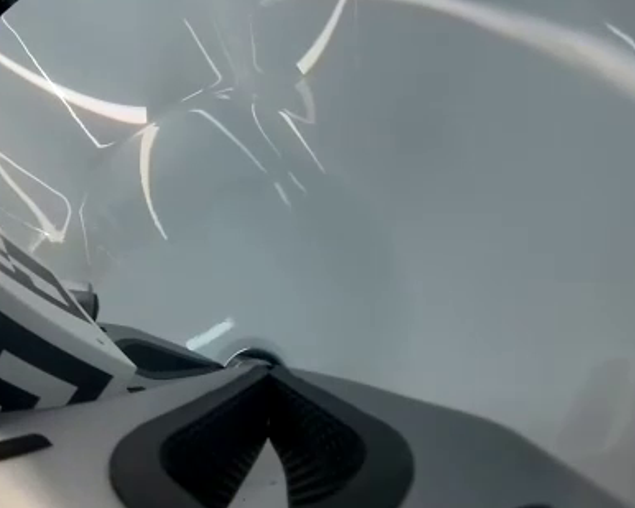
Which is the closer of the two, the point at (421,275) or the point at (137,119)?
the point at (421,275)
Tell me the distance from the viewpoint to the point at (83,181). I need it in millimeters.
396 millimetres
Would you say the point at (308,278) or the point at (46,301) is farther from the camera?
the point at (308,278)
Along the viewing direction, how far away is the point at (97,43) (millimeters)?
354 millimetres
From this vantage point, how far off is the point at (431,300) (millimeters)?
186 millimetres
